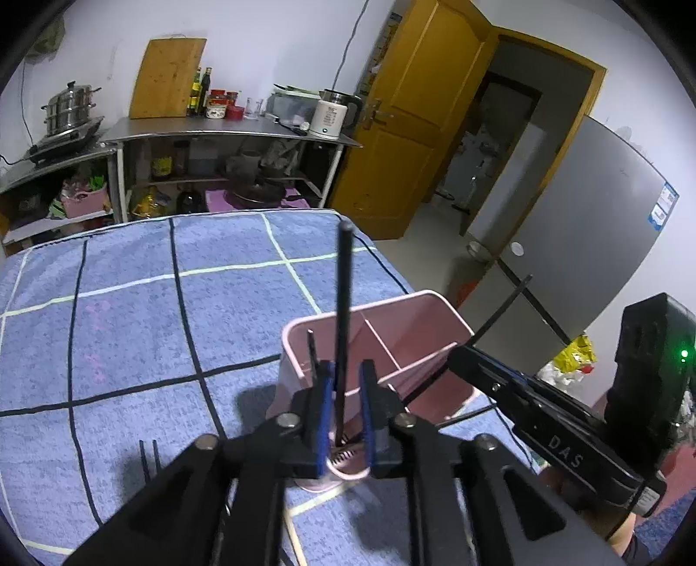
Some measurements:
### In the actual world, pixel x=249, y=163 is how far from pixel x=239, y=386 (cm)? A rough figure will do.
135cm

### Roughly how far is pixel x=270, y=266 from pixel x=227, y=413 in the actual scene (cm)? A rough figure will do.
23cm

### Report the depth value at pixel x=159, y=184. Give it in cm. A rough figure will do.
107cm

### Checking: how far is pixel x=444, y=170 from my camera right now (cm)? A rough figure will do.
290cm

